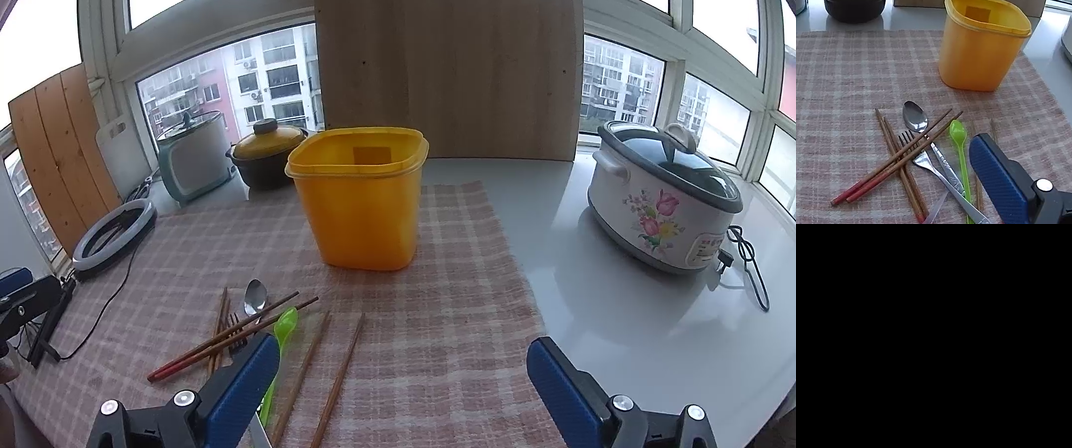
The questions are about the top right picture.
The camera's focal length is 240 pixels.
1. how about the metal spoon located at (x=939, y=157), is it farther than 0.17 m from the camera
Yep.
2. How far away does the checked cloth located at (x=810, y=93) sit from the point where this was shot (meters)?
Around 0.345 m.
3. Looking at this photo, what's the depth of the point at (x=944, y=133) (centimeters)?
Around 36.3 cm.
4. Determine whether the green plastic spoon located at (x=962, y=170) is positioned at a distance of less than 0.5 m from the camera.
Yep.
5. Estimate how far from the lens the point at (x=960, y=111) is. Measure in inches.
Around 15.4 in.
